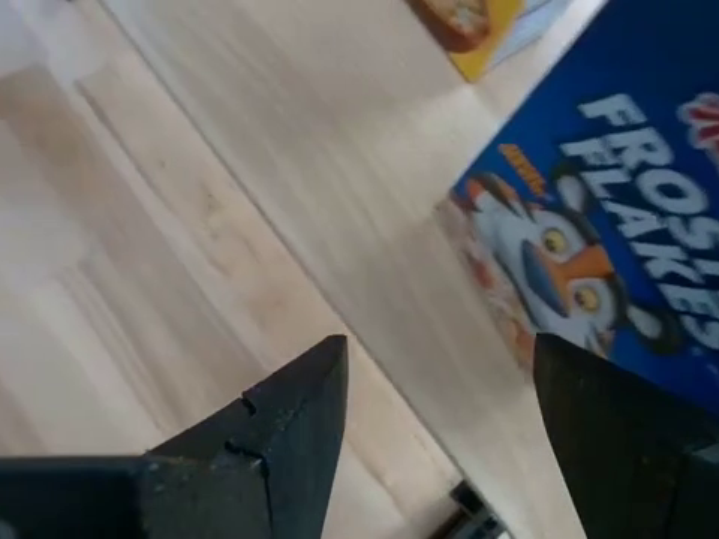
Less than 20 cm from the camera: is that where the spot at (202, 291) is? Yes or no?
No.
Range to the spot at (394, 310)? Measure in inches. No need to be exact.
Somewhere near 6 in.
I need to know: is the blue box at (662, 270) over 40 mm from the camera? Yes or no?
Yes.
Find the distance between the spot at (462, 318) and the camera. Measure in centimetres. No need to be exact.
The camera is 16 cm from the spot at (462, 318).
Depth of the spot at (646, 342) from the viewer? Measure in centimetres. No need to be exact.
I'd estimate 10 cm.
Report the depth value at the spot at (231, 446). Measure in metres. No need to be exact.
It's about 0.06 m away.
